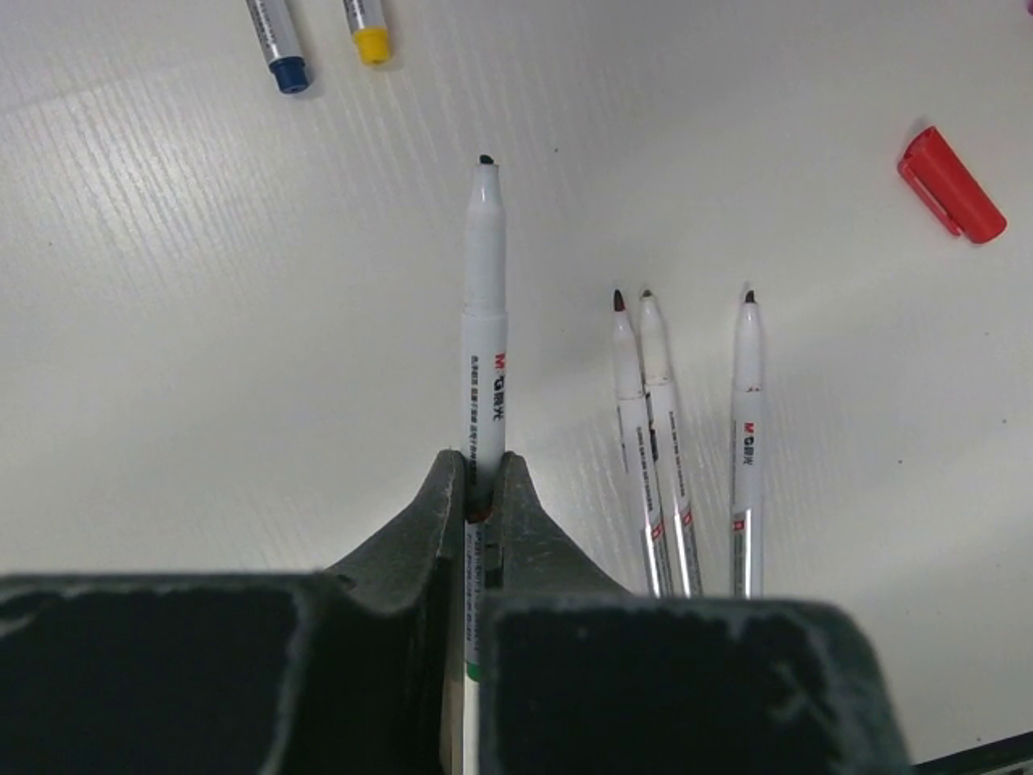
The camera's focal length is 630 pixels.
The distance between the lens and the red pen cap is 20.0 centimeters.
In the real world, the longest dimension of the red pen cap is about 4.3 centimeters.
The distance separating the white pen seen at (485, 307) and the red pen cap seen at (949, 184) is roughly 16.8 centimeters.
